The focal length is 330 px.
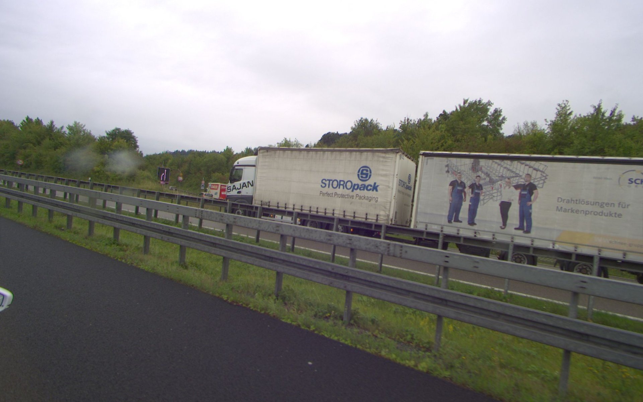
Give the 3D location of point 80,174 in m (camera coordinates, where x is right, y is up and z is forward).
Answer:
(-34.07, 4.89, 46.45)

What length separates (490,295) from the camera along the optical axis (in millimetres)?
6678

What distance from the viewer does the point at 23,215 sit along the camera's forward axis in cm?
1108

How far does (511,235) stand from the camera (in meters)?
11.5

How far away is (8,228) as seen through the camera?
327 inches

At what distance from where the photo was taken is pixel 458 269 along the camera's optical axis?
399 centimetres

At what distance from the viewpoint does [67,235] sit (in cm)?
834

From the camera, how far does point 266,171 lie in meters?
17.4

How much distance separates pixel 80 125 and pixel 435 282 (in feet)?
298

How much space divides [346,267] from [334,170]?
787 centimetres

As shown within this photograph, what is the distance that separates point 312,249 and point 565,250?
21.6 ft

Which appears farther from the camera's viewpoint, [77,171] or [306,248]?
[77,171]

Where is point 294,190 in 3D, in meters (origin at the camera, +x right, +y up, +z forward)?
(-1.38, 0.91, 16.37)

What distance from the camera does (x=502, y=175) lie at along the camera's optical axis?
1180cm

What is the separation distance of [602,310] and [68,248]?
10824 millimetres

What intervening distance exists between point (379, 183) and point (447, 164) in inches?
111

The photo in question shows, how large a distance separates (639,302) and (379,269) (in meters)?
5.07

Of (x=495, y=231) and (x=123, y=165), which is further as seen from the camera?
(x=123, y=165)

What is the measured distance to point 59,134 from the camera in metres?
63.3

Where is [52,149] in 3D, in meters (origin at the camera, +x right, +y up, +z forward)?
(-48.37, 10.35, 58.97)

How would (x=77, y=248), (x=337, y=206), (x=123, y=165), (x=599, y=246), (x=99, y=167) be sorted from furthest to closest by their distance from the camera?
(x=123, y=165), (x=99, y=167), (x=337, y=206), (x=599, y=246), (x=77, y=248)

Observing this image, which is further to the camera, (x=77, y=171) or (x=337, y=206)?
(x=77, y=171)

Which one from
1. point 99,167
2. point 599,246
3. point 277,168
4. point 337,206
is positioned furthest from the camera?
point 99,167
